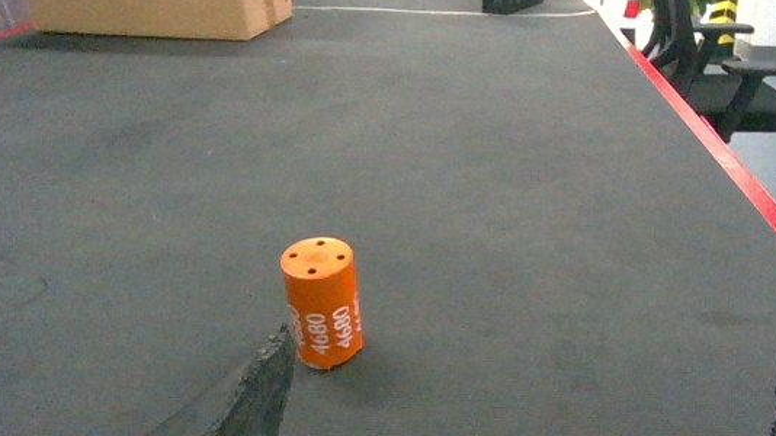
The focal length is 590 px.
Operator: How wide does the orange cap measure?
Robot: 0.042 m
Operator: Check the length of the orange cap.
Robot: 0.088 m
